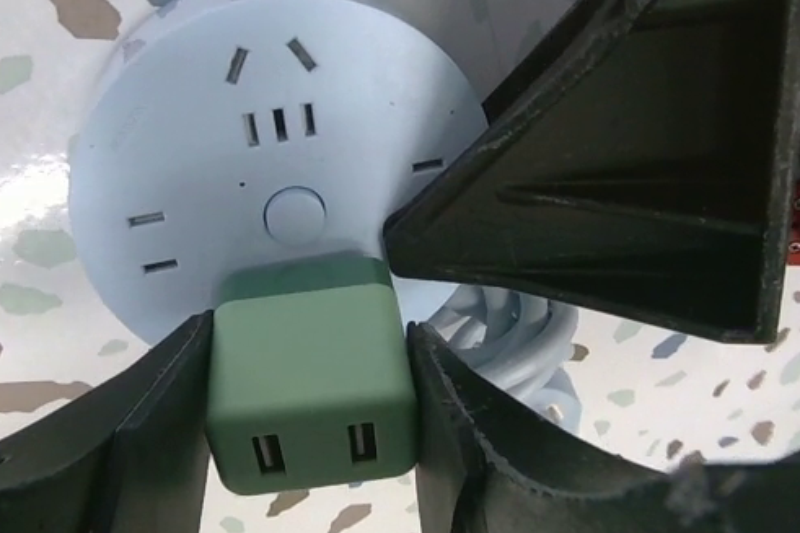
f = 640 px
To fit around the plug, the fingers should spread 3.8 cm.
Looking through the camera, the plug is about 11.6 cm away.
